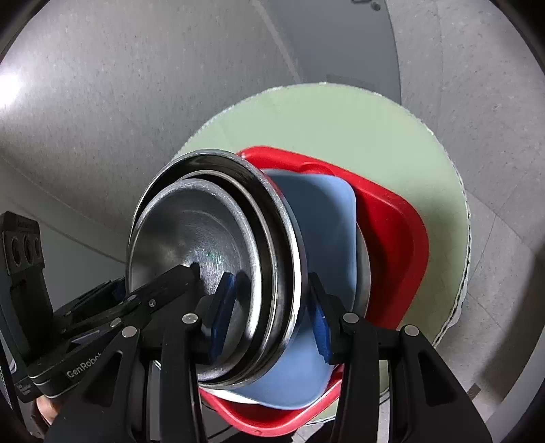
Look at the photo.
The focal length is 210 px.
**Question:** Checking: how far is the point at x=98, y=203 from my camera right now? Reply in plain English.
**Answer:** The z-distance from the camera to the point at x=98, y=203 is 46.3in.

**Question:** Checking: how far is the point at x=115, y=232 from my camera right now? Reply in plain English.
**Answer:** The z-distance from the camera to the point at x=115, y=232 is 53.9in.

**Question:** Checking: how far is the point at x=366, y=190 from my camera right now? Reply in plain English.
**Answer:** The z-distance from the camera to the point at x=366, y=190 is 6.9in.

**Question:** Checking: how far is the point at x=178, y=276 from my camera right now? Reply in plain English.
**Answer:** The z-distance from the camera to the point at x=178, y=276 is 5.7in.

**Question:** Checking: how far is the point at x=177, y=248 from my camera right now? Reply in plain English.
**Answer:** The z-distance from the camera to the point at x=177, y=248 is 6.6in.

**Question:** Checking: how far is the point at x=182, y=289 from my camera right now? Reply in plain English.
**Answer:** The z-distance from the camera to the point at x=182, y=289 is 5.6in.

